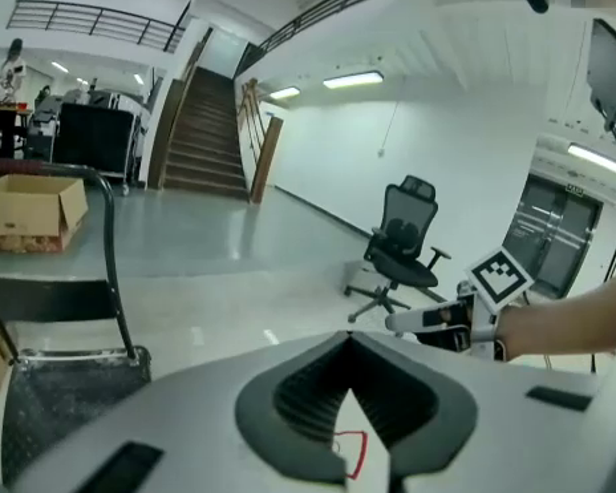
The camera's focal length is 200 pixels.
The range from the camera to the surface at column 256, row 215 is 2.411 meters.
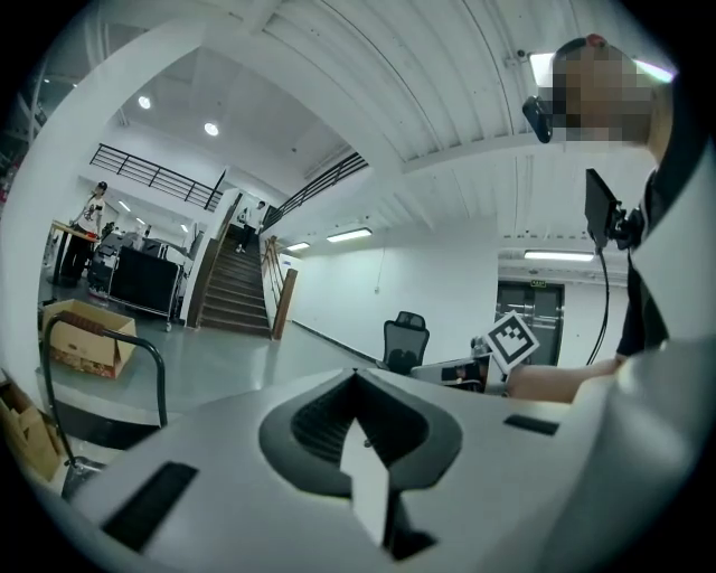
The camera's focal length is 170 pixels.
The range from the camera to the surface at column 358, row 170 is 2.639 meters.
